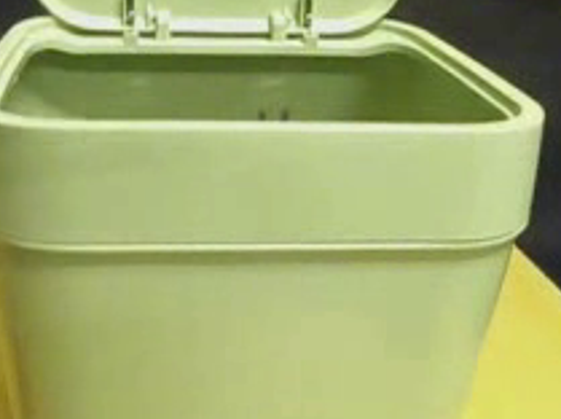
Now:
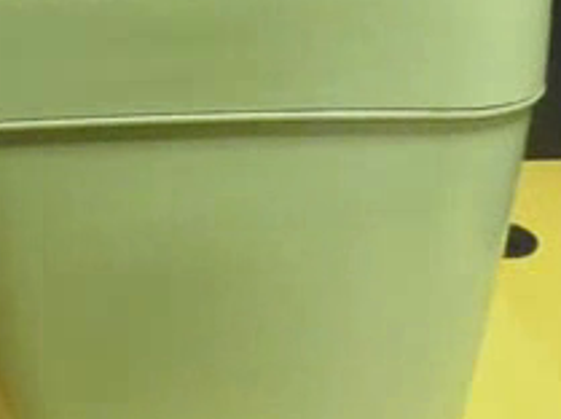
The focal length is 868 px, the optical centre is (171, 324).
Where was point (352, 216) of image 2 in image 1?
[366, 328]
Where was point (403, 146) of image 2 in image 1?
[407, 271]
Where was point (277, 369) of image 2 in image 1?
out of view
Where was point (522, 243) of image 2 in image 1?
hidden
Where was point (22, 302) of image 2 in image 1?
[68, 398]
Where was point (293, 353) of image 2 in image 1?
out of view
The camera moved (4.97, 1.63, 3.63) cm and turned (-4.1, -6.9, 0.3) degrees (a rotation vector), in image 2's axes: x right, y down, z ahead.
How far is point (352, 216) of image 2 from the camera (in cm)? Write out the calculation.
Match in image 1: (366, 328)
Lens distortion: too large to triangulate
Depth by eye ≈ 25.0 cm
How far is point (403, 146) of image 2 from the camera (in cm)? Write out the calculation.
Match in image 1: (407, 271)
Lens distortion: too large to triangulate
Depth by eye ≈ 23.3 cm
